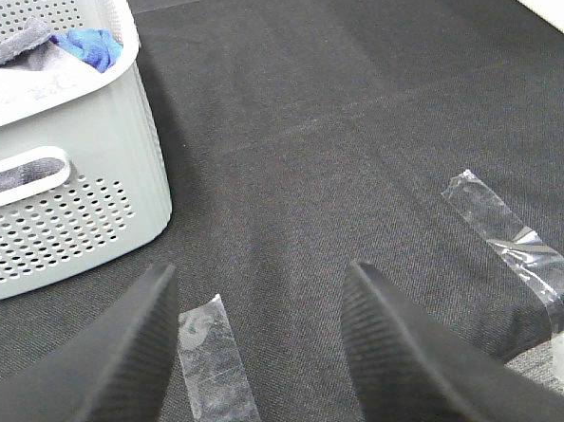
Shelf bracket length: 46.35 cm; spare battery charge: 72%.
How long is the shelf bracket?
The shelf bracket is 46.35 cm long.
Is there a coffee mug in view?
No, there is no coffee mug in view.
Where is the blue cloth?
In the perforated basket.
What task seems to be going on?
The gripper seems to be handling laundry, perhaps moving cloth into or out of a basket.
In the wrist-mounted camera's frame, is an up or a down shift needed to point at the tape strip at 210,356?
down
